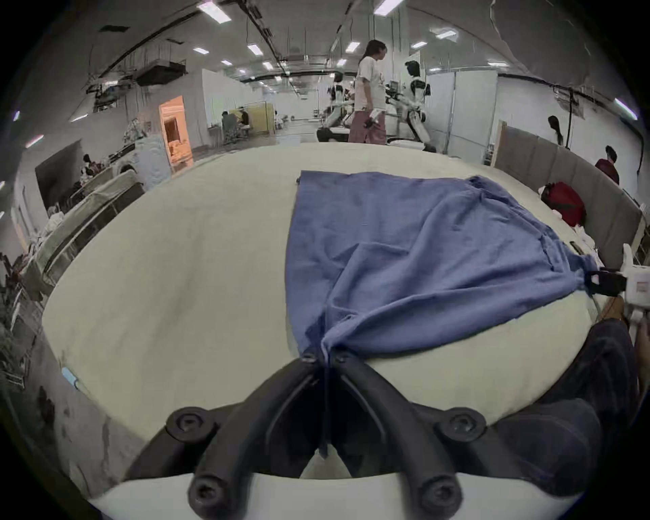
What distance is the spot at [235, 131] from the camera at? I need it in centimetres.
Looks like 490.5 centimetres.
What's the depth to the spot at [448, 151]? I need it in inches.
It's 103.8 inches away.
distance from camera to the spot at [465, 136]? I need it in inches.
Around 82.8 inches.
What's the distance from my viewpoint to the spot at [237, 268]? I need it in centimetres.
Looks like 20.4 centimetres.
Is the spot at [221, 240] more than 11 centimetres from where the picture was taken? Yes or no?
Yes.
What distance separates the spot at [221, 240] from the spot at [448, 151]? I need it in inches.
Somewhere around 152.7 inches.
